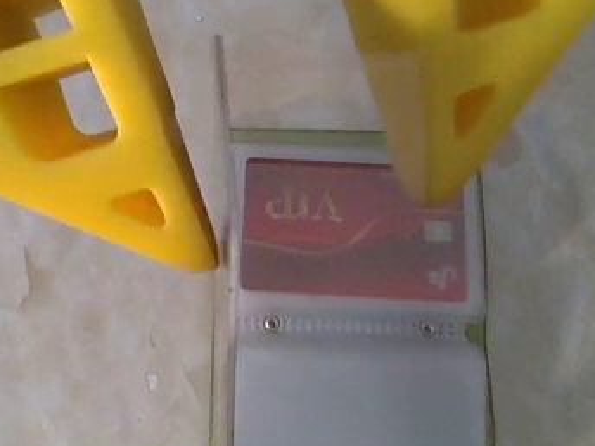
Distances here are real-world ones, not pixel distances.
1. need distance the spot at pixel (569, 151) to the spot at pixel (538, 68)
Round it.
0.23 m
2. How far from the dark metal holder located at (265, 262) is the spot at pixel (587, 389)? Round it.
Dark metal holder not visible
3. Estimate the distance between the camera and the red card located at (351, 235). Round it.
0.26 m
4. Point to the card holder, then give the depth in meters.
(360, 434), 0.25 m
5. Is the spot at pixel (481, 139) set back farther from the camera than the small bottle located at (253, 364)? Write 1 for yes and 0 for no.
No small bottle in view
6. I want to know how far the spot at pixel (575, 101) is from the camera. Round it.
0.30 m
